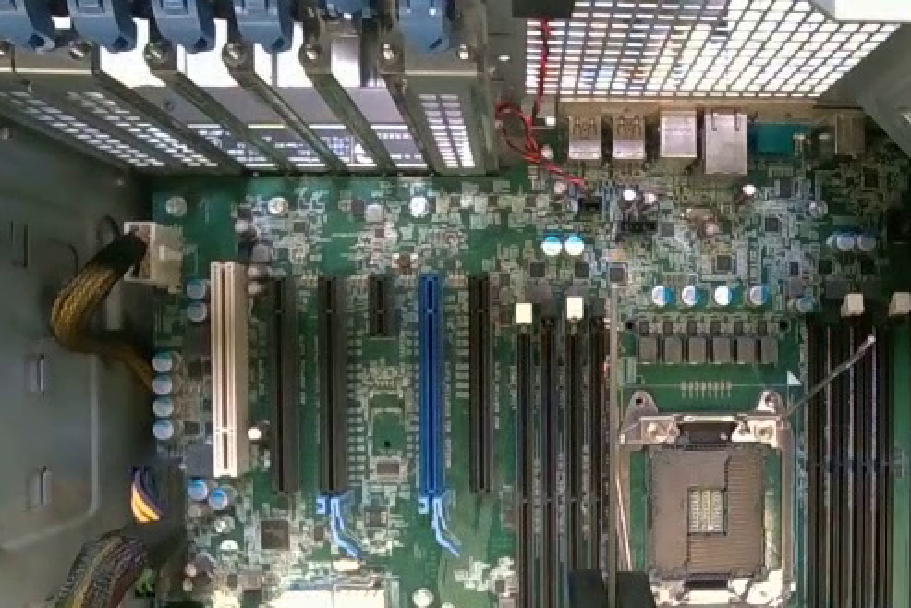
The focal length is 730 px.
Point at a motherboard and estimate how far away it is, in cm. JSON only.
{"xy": [446, 394], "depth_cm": 30.5}
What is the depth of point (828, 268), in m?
0.31
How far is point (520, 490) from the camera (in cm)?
30.6
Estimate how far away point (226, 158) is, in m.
0.28
